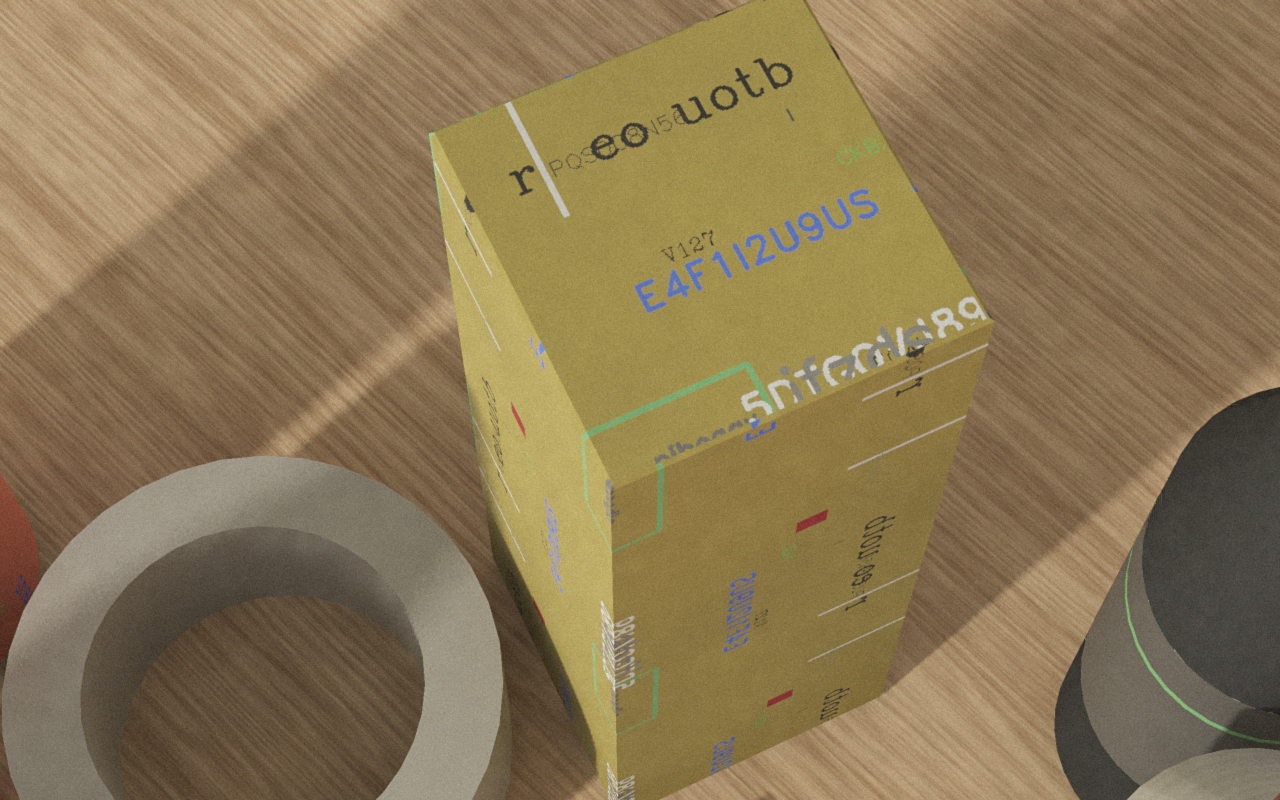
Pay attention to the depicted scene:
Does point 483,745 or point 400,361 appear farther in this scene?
point 400,361

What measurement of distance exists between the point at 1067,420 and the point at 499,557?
14.8cm

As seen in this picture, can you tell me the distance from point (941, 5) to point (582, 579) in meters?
0.267

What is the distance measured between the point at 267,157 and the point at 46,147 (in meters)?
0.058

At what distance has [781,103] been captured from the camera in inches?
16.98

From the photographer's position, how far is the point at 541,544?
1.701ft

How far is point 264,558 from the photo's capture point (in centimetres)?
59.5

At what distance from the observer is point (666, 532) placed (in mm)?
434

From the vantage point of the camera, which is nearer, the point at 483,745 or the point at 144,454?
the point at 483,745

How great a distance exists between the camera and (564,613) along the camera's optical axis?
530 millimetres

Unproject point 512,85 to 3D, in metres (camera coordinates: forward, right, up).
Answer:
(0.678, -0.034, 0.084)

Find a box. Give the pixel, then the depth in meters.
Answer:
(705, 385), 0.410 meters

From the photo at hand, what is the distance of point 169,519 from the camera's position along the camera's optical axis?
1.893 ft

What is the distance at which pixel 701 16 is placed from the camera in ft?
2.251

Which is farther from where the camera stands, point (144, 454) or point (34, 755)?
point (144, 454)

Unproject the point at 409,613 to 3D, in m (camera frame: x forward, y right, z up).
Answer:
(0.568, -0.052, -0.048)

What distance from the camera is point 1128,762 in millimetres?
556

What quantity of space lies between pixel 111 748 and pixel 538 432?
189 millimetres
